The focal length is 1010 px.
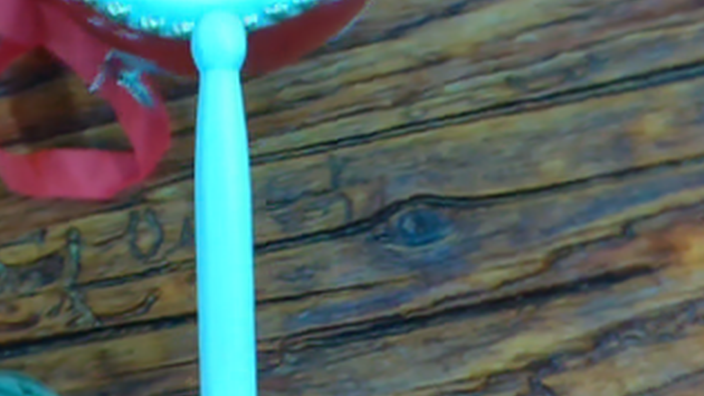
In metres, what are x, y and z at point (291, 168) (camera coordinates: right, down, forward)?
(-0.031, -0.015, 0.519)

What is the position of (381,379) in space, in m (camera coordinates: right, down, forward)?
(0.015, 0.093, 0.519)

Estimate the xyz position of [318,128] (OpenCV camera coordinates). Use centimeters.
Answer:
(-1.7, -3.5, 52.0)

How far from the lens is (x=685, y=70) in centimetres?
52.8

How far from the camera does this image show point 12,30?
0.480 m

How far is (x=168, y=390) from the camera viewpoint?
51.3cm

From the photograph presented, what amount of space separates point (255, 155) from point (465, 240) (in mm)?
115

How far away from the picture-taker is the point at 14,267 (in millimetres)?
511

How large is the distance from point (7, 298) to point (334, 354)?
0.569ft

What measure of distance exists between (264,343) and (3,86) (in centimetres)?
19.0

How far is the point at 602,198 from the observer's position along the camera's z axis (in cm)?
52.5

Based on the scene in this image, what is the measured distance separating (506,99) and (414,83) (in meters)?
0.046

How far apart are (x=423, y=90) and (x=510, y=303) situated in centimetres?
11.6

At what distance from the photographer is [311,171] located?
0.520 m

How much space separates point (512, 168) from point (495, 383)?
4.30 inches

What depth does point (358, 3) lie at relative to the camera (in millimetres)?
458

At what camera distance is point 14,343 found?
51.0 cm

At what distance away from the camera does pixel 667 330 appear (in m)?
0.525
